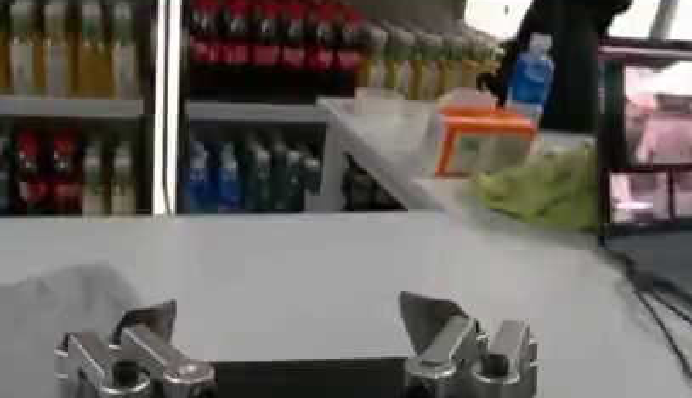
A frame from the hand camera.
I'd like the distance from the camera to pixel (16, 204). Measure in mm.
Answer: 1245 mm
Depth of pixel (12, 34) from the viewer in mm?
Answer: 1135 mm
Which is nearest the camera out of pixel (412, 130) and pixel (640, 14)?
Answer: pixel (412, 130)
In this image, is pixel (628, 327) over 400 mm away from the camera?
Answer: yes
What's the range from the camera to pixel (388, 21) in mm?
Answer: 1637 mm
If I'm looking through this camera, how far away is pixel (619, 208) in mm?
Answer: 725 mm
